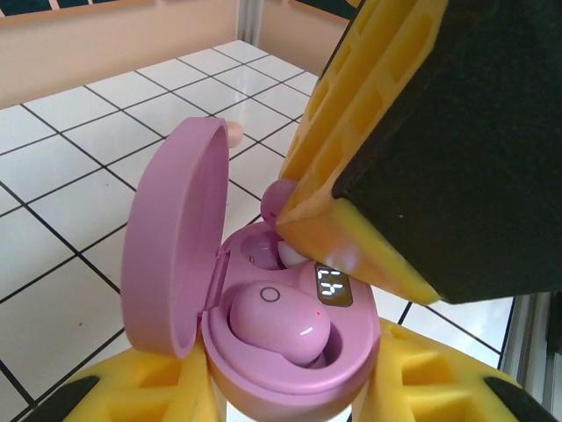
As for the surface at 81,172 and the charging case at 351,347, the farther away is the surface at 81,172.
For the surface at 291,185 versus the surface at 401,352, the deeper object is the surface at 291,185.
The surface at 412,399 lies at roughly 58 millimeters from the camera.
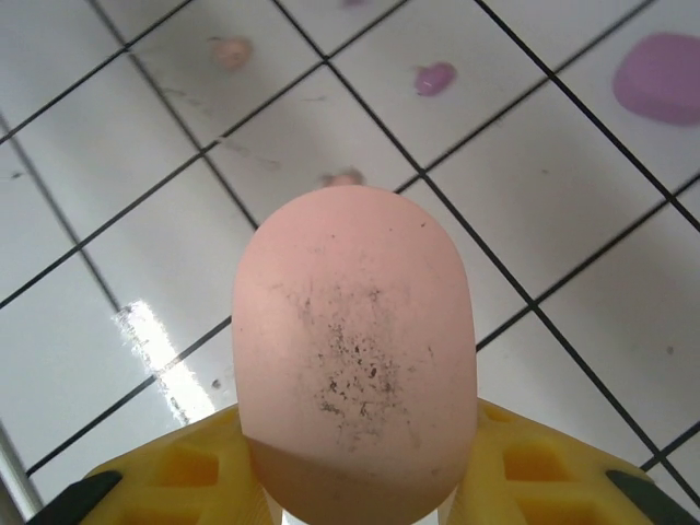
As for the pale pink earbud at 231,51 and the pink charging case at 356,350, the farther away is the pale pink earbud.
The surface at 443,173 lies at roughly 259 millimeters from the camera.
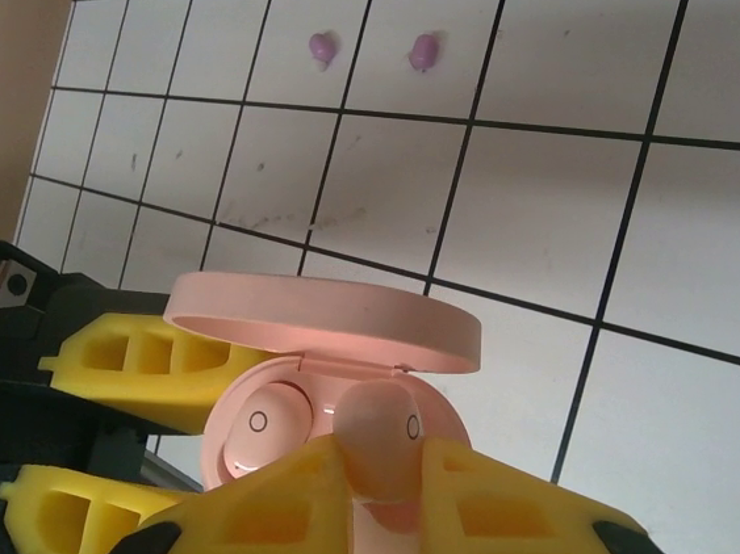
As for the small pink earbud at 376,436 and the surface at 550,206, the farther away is the surface at 550,206.
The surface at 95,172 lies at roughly 517 millimeters from the camera.
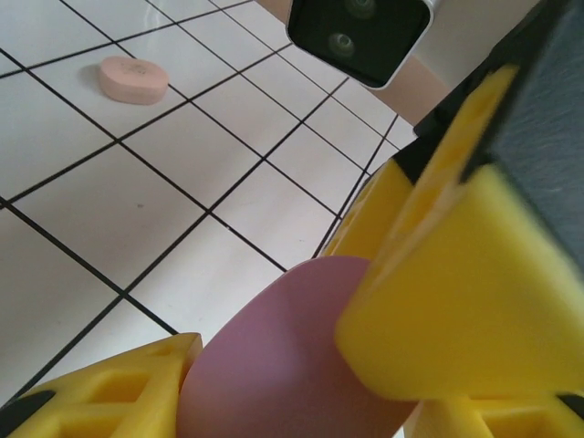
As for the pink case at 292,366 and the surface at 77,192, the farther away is the surface at 77,192.
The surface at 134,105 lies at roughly 342 millimeters from the camera.
